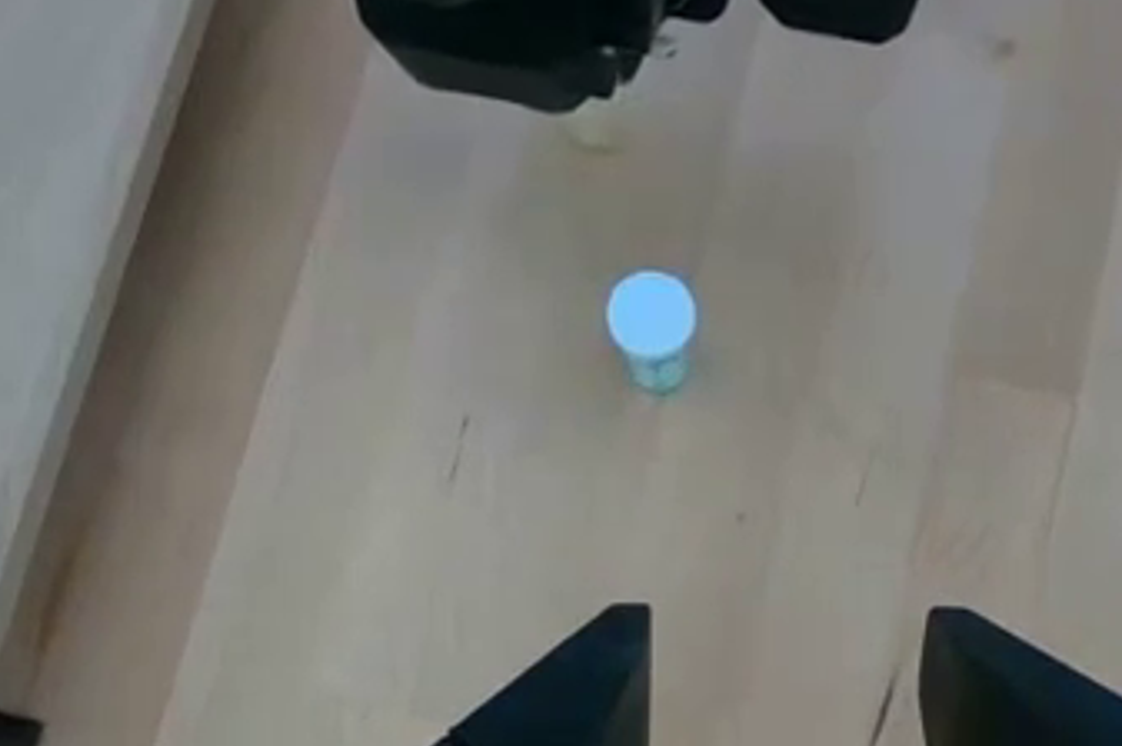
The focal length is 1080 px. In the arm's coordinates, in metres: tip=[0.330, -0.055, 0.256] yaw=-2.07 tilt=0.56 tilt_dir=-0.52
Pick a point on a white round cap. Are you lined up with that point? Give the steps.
White round cap: at (650, 301)
Going straight down, the gripper lands at: (714, 698)
Error right in the picture ≈ -0.020 m
Error up in the picture ≈ 0.117 m
Picture right, in the arm's axes = (cos(yaw), sin(yaw)) = (cos(-2.07), sin(-2.07)) = (-0.479, -0.878)
Picture up, in the arm's axes = (-sin(yaw), cos(yaw)) = (0.878, -0.479)
Move = error right × picture right + error up × picture up = -0.020 × (-0.479, -0.878) + 0.117 × (0.878, -0.479) = (0.112, -0.038) m
New position = tip + move = (0.330, -0.055) + (0.112, -0.038) = (0.442, -0.093) m
Distance to move = √(0.112² + (-0.038)²) = 0.118 m
Lined up (within 0.02 m)? 0.118 ≥ 0.02, so no
